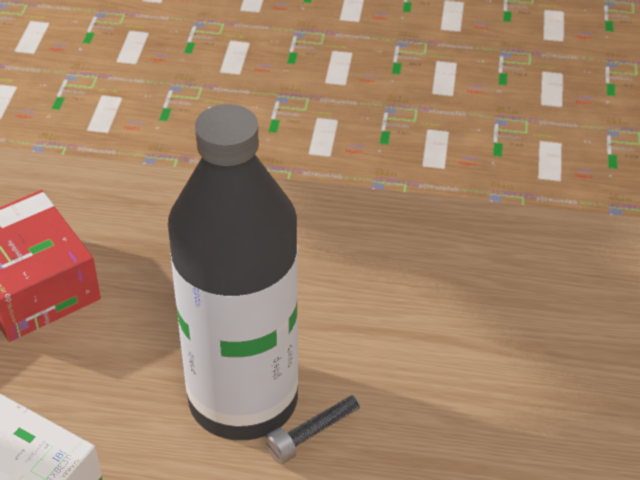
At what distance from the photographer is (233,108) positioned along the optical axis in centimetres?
58.9

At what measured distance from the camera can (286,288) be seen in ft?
2.091

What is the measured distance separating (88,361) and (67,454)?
0.484ft

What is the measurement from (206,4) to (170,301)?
4.591 feet

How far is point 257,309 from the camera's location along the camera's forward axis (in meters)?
0.631

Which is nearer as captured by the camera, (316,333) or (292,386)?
(292,386)

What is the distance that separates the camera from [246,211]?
0.596 meters

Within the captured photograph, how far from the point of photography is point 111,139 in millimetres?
1863

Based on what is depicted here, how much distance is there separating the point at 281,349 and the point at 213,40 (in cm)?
143.3

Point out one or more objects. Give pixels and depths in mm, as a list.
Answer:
- bolt [289,440]: 690 mm

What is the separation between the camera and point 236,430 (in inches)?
27.70

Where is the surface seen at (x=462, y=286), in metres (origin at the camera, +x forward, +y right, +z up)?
(0.796, 0.093, -0.030)

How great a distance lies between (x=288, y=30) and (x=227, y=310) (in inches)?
58.37

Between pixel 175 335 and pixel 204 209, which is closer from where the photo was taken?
pixel 204 209

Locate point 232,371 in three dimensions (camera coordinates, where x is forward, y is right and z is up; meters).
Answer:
(0.664, -0.048, -0.071)

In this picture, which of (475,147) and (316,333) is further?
(475,147)

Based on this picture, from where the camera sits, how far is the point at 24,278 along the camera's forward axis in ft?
2.437

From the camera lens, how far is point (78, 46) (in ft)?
6.635
